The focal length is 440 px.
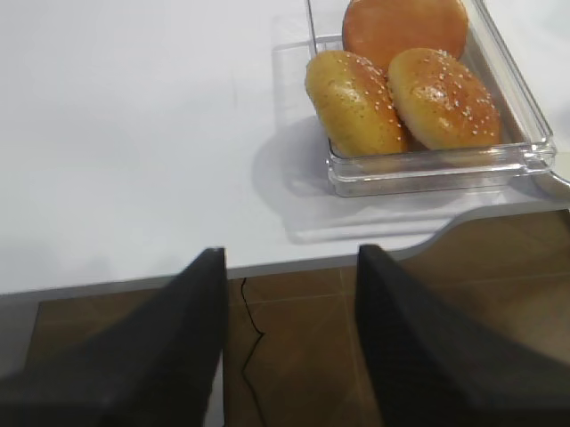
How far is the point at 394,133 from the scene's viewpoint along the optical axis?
0.270 m

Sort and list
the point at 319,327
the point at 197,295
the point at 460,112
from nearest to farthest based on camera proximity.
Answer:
1. the point at 197,295
2. the point at 460,112
3. the point at 319,327

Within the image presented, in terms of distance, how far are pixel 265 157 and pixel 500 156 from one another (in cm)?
16.2

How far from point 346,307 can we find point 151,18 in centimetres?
82.0

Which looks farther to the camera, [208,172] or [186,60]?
[186,60]

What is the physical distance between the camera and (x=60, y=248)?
30.3 centimetres

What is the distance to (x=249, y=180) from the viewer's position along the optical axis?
1.065 feet

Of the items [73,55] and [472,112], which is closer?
[472,112]

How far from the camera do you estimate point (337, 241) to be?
0.291 meters

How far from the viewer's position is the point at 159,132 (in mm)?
359

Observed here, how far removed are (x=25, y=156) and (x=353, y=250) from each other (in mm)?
272

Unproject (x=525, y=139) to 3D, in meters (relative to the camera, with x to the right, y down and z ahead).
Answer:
(0.155, -0.035, 0.284)

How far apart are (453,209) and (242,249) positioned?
146 millimetres

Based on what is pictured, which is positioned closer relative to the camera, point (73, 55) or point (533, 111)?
point (533, 111)

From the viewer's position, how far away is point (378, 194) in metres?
0.300

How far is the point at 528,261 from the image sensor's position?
110.7 cm

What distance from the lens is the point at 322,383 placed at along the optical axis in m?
0.966

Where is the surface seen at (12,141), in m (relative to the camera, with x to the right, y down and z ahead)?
(-0.227, -0.043, 0.365)

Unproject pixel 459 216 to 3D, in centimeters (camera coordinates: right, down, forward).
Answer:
(11.6, 1.6, 29.4)

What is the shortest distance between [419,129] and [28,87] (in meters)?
0.351

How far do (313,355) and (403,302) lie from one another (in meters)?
0.984

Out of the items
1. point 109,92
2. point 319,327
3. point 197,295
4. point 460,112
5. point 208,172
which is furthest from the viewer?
point 319,327

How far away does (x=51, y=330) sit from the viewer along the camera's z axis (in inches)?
42.85
